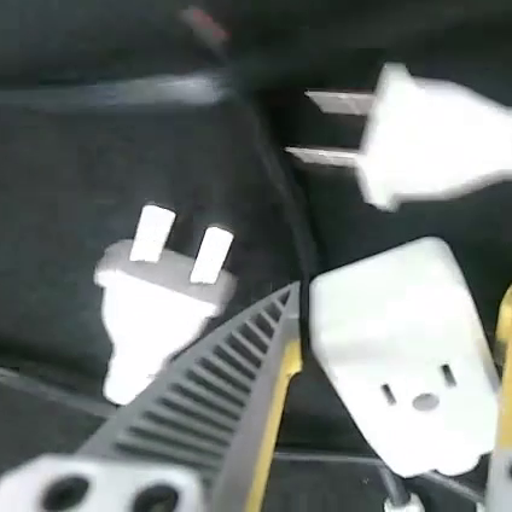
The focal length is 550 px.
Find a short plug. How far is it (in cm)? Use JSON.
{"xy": [161, 294], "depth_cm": 11.0}
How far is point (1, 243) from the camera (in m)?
0.12
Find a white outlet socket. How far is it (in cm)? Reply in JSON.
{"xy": [402, 373], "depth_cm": 10.6}
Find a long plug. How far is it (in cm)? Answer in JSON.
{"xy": [470, 147], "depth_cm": 9.4}
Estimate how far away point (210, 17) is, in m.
0.10
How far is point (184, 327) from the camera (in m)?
0.12
